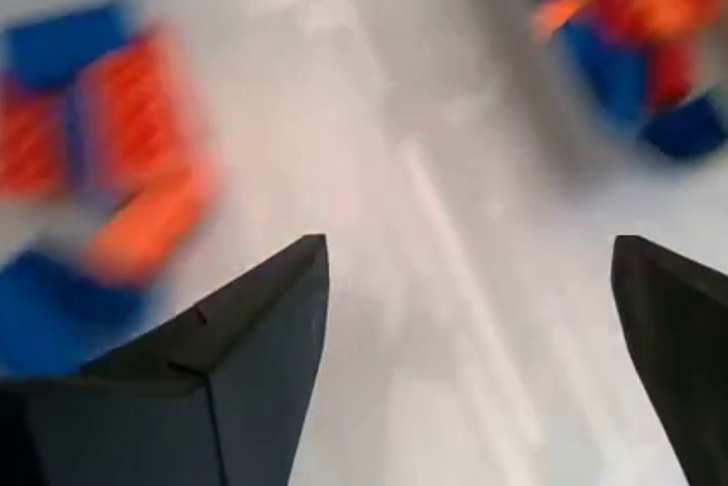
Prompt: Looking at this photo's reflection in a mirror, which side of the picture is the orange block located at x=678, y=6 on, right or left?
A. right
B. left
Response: B.

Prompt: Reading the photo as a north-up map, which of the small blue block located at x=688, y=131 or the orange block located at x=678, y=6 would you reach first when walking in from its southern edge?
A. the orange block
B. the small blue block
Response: B.

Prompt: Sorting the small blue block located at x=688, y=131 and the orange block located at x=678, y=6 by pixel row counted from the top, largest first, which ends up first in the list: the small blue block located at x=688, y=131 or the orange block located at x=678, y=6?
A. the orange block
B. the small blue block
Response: B.

